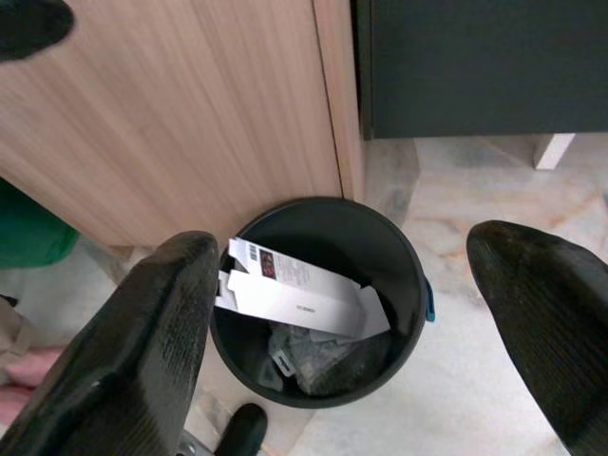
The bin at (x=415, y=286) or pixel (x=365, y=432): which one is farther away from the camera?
pixel (x=365, y=432)
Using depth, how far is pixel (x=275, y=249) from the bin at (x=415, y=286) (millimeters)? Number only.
240
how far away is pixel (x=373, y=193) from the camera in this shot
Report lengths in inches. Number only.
34.4
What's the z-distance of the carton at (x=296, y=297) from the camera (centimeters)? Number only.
57.3
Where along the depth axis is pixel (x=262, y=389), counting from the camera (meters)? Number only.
0.446
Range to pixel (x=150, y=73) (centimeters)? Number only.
42.4
